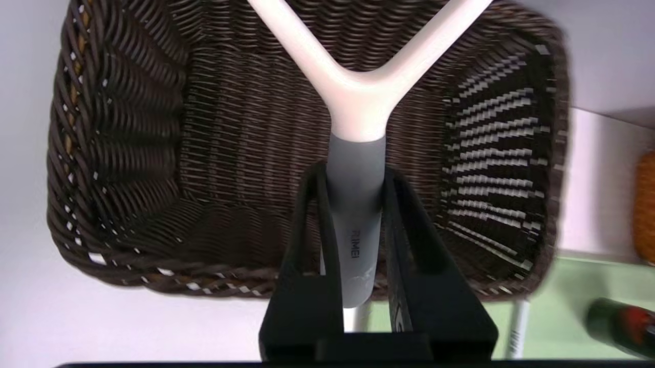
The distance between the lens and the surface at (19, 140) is 22.8 centimeters.
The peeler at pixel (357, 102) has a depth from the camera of 11.5 centimeters.
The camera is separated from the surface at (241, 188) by 26.2 centimeters.
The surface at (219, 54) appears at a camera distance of 26.3 centimeters.
